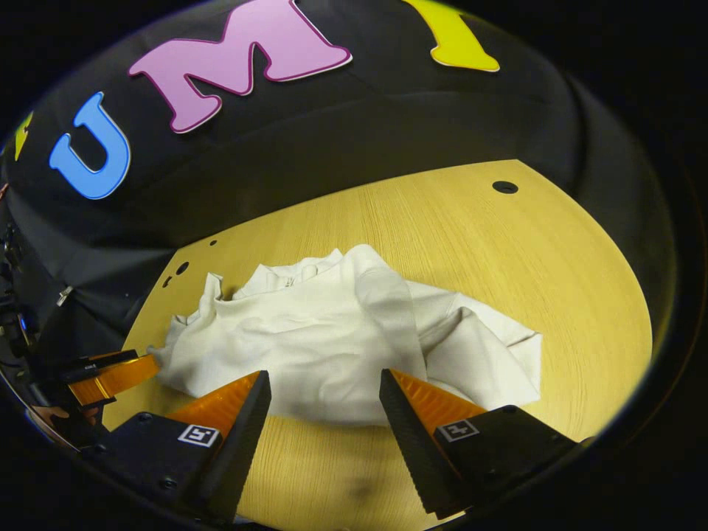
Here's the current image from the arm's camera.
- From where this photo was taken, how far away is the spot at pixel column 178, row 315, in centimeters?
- ~43 centimeters
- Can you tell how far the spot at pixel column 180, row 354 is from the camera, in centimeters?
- ~30 centimeters
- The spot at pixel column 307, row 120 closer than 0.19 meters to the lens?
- no
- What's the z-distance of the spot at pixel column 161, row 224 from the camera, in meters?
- ~0.54 meters
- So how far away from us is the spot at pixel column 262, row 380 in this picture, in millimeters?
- ~118 millimeters
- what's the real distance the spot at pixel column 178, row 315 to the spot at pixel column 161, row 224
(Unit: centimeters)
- ~35 centimeters
